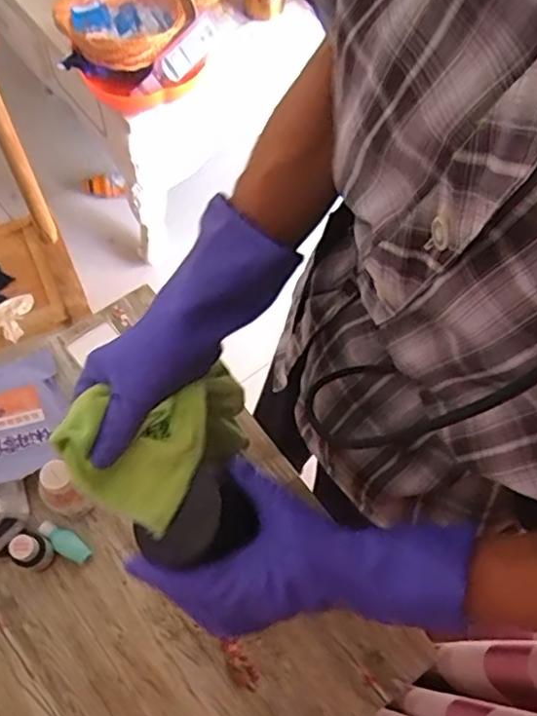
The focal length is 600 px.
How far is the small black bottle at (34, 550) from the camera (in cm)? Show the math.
Opposite edges: (7, 552), (54, 552)
Physical span: about 6.2 cm
Span in the image = 54 - 7 = 47 px
Distance = focal length * physical span / span in the image = 600 * 6.2 / 47 = 79.1 cm
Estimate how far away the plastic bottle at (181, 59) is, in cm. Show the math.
Opposite edges: (213, 17), (143, 95)
Physical span: about 19.8 cm
Span in the image = sqrt((213 - 143)^2 + (95 - 17)^2) = 105 px
Distance = focal length * physical span / span in the image = 600 * 19.8 / 105 = 113.1 cm
